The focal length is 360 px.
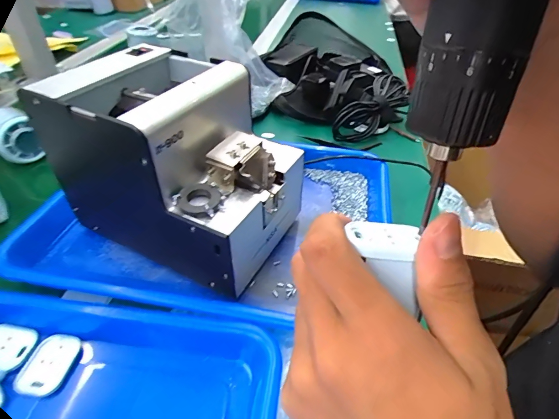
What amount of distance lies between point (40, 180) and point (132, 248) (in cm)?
24.8

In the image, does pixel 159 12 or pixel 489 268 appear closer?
pixel 489 268

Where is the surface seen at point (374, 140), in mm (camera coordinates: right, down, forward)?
(134, -97, 499)

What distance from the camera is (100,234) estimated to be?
33.5cm

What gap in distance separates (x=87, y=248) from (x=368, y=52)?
53.1 centimetres

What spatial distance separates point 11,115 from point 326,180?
0.40 metres

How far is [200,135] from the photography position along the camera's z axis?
0.26m

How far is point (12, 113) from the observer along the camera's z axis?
436mm

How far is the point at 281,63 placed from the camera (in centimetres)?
60.1

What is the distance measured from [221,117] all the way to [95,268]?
0.17 metres

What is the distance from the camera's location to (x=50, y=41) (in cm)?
76.8

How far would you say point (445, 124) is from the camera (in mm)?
126

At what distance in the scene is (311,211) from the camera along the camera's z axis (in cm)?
38.0

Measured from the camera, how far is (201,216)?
247 millimetres

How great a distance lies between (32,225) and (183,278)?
14.9 cm

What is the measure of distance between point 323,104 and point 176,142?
1.144 ft

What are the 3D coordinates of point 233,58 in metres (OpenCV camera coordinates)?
(-0.065, -0.216, 0.506)

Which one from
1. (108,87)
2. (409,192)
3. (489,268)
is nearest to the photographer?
(108,87)

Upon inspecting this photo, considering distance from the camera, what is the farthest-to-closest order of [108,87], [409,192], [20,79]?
1. [20,79]
2. [409,192]
3. [108,87]

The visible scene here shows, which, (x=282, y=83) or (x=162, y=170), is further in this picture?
(x=282, y=83)

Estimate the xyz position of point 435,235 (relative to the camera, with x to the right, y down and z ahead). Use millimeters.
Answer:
(58, 10, 131)

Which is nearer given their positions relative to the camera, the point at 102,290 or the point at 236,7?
the point at 102,290

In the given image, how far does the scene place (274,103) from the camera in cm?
56.1
